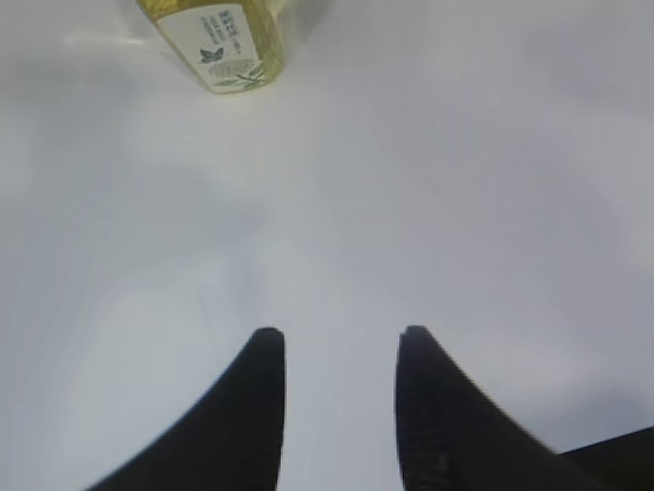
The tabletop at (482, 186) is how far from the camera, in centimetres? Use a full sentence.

The range from the camera to the tabletop at (482, 186) is 39.5 centimetres.

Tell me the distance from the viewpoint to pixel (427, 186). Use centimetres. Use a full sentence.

Measured from the camera, pixel (427, 186) is 39.6 centimetres away.

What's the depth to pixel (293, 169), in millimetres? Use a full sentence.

Looking through the camera, pixel (293, 169) is about 402 millimetres away.

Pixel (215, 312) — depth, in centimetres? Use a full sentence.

The range from the camera to pixel (215, 312) is 39.8 centimetres.

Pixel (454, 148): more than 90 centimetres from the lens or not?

No

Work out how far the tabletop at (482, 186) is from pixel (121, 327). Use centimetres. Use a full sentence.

The actual distance between the tabletop at (482, 186) and pixel (121, 327) is close to 26.3 centimetres.

